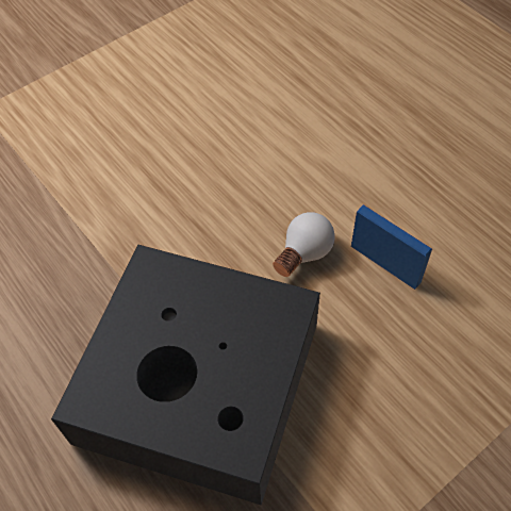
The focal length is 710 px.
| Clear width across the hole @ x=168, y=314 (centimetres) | 0.9 |
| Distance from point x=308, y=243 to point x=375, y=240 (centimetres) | 4.3 |
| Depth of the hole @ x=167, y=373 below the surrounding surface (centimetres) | 3.4 |
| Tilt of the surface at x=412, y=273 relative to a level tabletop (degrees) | 90 |
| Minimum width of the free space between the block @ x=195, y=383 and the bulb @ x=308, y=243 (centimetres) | 2.1 |
